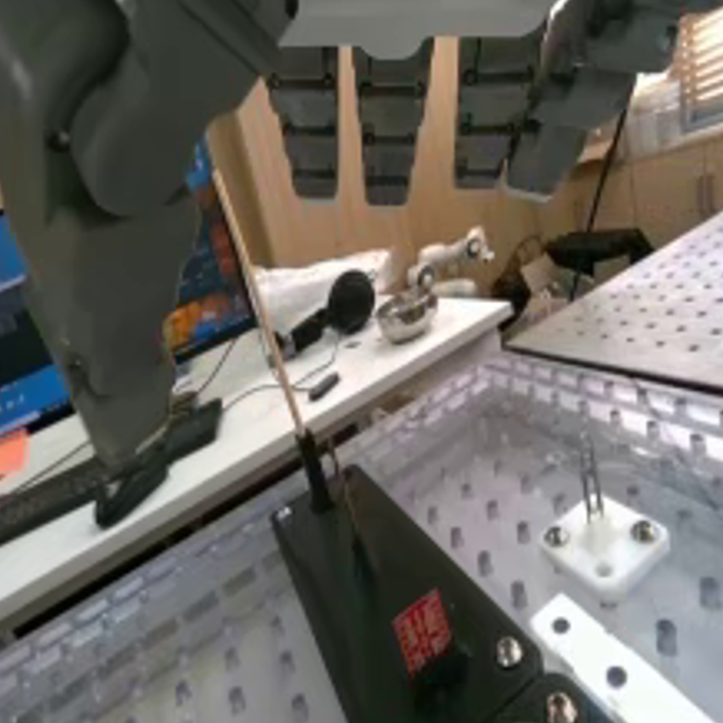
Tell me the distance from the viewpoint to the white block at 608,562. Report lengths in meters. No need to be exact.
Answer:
It's about 0.2 metres away.
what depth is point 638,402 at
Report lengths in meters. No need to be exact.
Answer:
It's about 0.3 metres away.
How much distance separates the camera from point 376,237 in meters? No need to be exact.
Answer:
Estimated at 2.8 metres.
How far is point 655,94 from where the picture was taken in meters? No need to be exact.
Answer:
2.6 metres from the camera.
